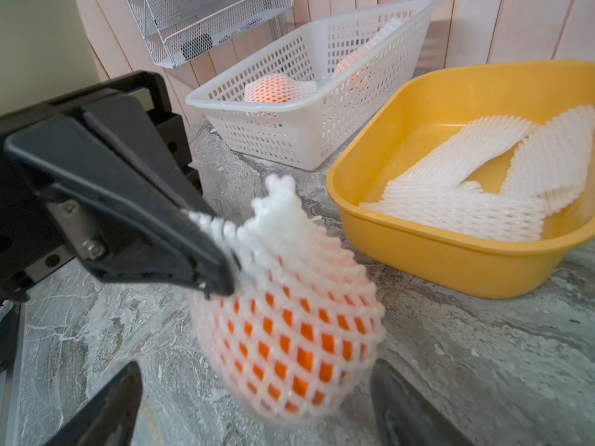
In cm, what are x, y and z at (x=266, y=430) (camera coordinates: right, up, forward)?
(-2.1, -12.6, 17.6)

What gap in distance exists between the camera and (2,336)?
0.27m

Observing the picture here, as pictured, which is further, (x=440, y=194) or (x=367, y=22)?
(x=367, y=22)

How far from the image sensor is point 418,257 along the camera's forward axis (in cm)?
20.7

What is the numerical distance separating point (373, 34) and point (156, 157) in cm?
55.6

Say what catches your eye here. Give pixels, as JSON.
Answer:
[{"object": "white foam net", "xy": [276, 217]}]

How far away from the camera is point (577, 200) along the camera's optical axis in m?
0.21

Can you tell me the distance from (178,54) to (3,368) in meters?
0.54

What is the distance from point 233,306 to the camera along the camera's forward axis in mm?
85

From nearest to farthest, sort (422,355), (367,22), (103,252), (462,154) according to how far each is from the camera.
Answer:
(103,252), (422,355), (462,154), (367,22)

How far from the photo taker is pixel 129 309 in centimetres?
27.2

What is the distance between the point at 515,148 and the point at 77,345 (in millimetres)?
475

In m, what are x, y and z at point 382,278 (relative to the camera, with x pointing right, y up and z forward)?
(0.068, -0.044, 0.240)

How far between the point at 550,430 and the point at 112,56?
2.481 feet

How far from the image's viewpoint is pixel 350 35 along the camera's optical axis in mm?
542

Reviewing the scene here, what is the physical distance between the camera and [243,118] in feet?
1.16

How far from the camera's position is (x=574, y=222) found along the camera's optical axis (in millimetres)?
202

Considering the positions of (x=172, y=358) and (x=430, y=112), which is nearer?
(x=172, y=358)
